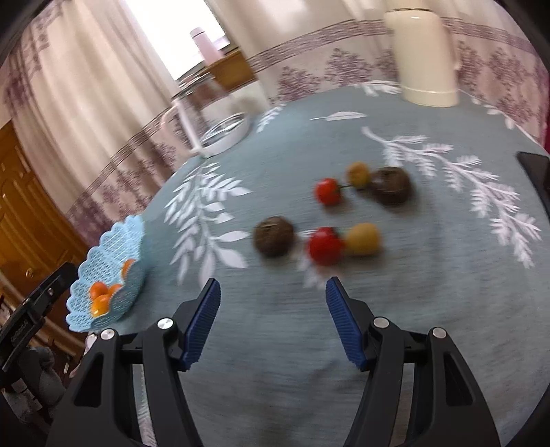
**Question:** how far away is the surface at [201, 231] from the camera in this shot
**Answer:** Approx. 0.273 m.

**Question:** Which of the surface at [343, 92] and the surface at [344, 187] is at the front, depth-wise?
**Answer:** The surface at [344, 187].

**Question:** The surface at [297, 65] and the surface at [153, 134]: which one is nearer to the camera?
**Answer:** The surface at [297, 65].

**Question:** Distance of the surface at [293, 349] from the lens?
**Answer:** Approx. 0.124 m.

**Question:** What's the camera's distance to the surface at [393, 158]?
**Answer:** Approx. 0.200 m.

